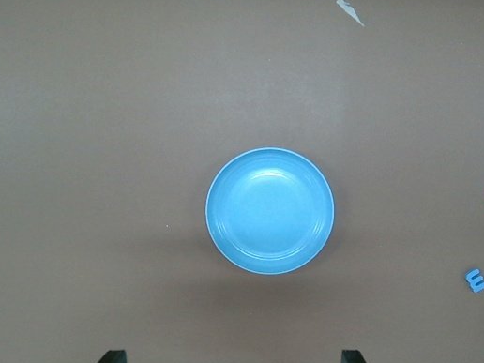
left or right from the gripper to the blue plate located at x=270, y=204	Right.
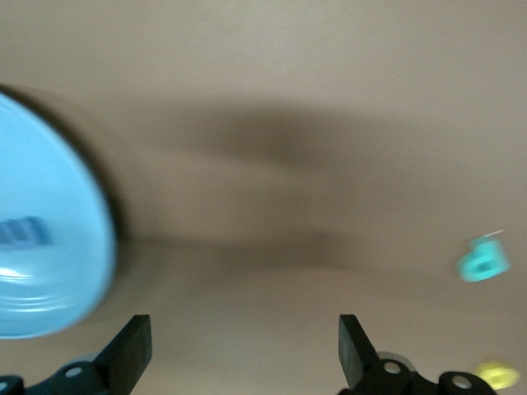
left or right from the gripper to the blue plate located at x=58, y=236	Left.
